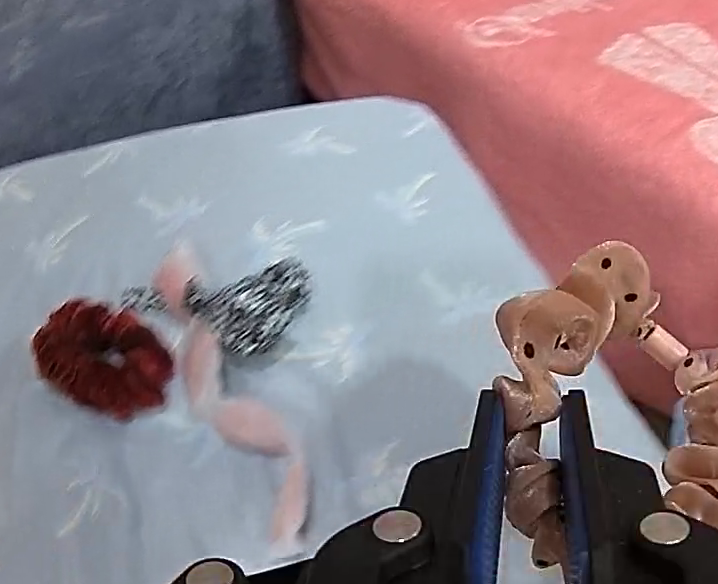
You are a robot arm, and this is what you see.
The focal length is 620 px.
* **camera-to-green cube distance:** Not visible.
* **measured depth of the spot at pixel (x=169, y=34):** 62.4cm.
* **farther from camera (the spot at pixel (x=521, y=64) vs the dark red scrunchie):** The spot at pixel (x=521, y=64).
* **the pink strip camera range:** 31.2cm.
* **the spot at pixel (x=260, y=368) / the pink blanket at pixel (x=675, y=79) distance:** 42.3cm.
